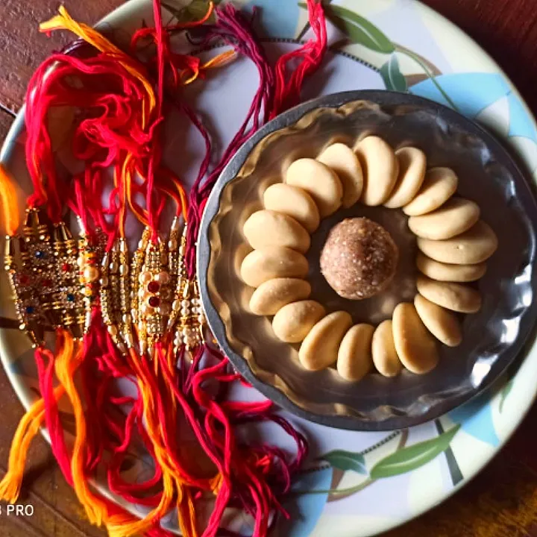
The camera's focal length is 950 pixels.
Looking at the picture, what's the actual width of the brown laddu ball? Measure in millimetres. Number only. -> 39
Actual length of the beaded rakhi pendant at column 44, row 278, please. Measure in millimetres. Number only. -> 64
